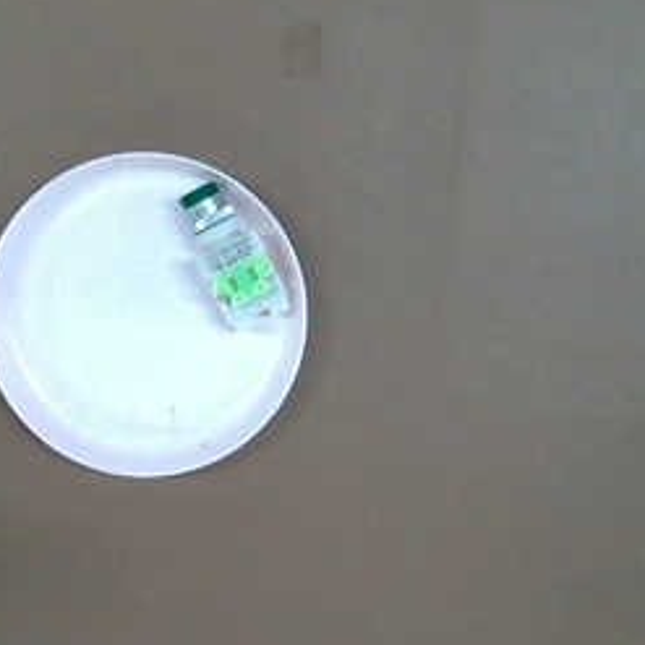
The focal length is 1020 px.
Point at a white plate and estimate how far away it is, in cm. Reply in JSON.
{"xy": [124, 369], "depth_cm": 58.9}
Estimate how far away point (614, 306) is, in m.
0.585
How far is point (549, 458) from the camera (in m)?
0.593
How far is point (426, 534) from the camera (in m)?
0.597
